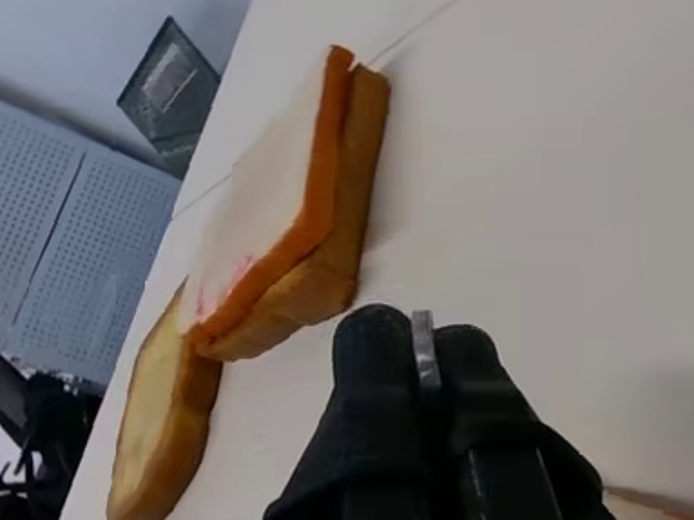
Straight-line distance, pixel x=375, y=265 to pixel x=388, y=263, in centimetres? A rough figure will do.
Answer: 1 centimetre.
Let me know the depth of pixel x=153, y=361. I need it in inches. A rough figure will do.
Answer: 16 inches.
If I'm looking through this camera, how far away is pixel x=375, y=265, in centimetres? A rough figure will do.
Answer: 26 centimetres.
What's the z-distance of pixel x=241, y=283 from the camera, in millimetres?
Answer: 286 millimetres.
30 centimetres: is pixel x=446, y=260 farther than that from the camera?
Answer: No.
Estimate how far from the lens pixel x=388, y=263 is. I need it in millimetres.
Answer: 249 millimetres.
